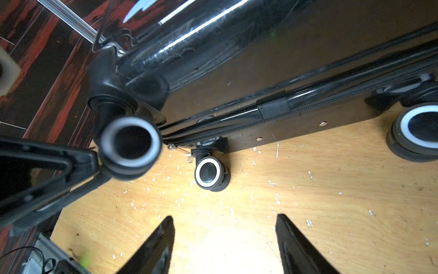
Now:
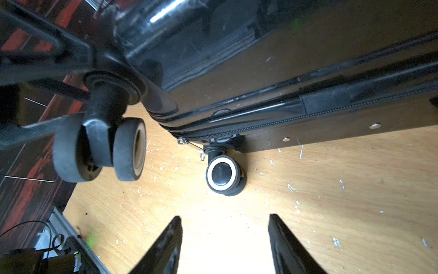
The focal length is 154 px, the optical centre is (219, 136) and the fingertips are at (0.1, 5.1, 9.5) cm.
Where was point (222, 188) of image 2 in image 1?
[209, 185]
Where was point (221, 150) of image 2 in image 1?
[206, 152]
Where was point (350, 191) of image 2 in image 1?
[317, 180]
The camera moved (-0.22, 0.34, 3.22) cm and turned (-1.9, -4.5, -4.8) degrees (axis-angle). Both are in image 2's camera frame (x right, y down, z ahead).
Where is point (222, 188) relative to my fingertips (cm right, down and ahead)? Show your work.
Match in image 1: (209, 185)
Lens distortion: small
Without the rotation = (209, 185) rotated by (1.9, 4.5, 4.8) degrees = (217, 179)
Disparity in y = 179 − 188 = -9 px, too small to triangulate
Depth by eye ≈ 22.1 cm
Right of the camera ≈ 0.4 cm
Down from the camera ≈ 7.0 cm
Offset = (right, down, depth) − fingertips = (0.4, 7.0, 22.1) − (0.1, 5.1, 9.5) = (0.3, 1.9, 12.6) cm
Is that point where the fingertips would close? no
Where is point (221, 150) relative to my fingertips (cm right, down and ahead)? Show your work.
Match in image 1: (206, 152)
Lens distortion: small
Without the rotation = (206, 152) rotated by (1.9, 4.5, 4.8) degrees = (217, 146)
Disparity in x = 217 − 221 = -4 px, too small to triangulate
Depth by eye ≈ 25.0 cm
Right of the camera ≈ 0.2 cm
Down from the camera ≈ 2.1 cm
Offset = (right, down, depth) − fingertips = (0.2, 2.1, 25.0) − (0.1, 5.1, 9.5) = (0.1, -3.0, 15.5) cm
Is that point where the fingertips would close? no
